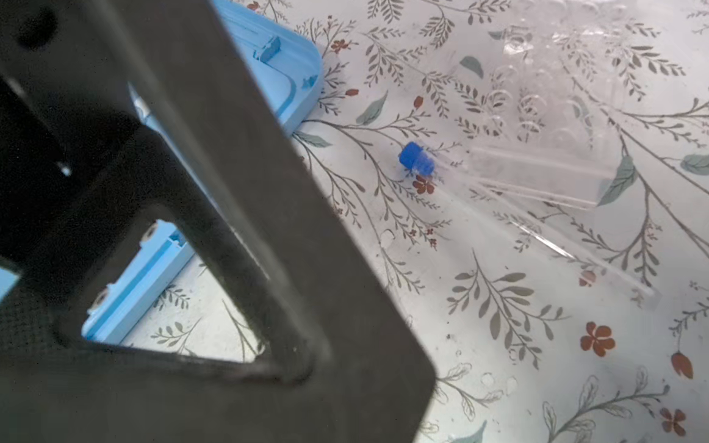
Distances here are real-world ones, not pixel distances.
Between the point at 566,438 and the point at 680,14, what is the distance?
283 mm

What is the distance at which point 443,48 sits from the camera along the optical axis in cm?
30.9

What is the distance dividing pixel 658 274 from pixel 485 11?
21.6 cm

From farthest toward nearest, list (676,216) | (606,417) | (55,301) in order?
(676,216), (606,417), (55,301)

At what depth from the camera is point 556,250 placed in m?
0.227

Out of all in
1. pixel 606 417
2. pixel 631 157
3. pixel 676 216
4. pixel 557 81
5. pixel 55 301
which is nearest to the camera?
pixel 55 301

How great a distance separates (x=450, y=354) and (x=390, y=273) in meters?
0.055

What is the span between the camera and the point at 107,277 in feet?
0.325

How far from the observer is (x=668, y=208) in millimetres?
225

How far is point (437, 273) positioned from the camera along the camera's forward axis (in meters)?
0.235

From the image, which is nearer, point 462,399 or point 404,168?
point 462,399

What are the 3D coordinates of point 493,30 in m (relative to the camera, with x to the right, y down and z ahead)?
(0.105, -0.133, 0.307)

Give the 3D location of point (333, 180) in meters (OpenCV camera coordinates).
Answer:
(-0.013, -0.025, 0.276)

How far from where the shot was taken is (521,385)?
201 mm

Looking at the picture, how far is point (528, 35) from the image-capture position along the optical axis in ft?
0.978

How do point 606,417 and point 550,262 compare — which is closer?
point 606,417

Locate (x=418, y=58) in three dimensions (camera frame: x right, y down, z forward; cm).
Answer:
(4.9, -11.4, 30.9)

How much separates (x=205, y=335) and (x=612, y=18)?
34.4 cm

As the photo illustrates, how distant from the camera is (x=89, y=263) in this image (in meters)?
0.096

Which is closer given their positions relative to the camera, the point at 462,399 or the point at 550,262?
the point at 462,399

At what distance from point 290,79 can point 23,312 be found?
256 millimetres

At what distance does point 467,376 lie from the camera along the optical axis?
8.18 inches

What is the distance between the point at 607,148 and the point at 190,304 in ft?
0.900
